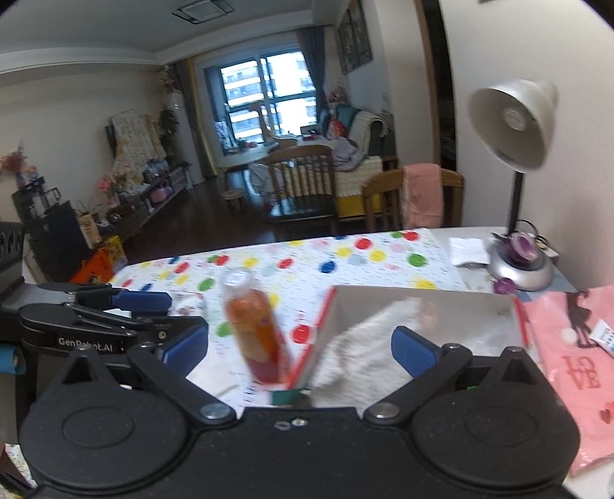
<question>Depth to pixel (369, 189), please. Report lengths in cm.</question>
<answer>107.2 centimeters.</answer>
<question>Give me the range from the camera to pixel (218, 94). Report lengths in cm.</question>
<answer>438.5 centimeters.</answer>
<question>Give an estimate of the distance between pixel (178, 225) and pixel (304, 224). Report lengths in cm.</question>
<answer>218.9 centimeters.</answer>
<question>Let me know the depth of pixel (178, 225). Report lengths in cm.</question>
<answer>326.3 centimeters.</answer>
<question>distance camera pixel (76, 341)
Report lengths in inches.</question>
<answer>4.7 inches.</answer>
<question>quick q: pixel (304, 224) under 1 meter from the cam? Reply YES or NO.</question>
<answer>NO.</answer>
